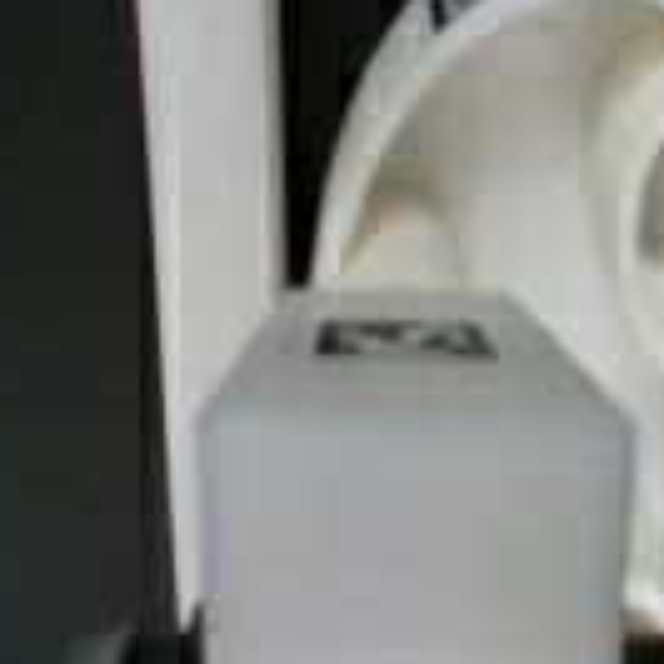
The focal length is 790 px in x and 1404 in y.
- Tell me how far into the scene the surface at (57, 351) sits, measured from the camera. Report lengths in inches. Format: JSON
- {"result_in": 7.0}
- Let me know the depth of the surface at (157, 601). Report lengths in inches. Format: JSON
- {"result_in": 7.6}
- The surface at (491, 157) from the surface at (57, 351), distance (inches)? Format: JSON
- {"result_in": 3.9}
- Camera-to-surface at (132, 42) range (inches)? Format: JSON
- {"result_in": 6.3}
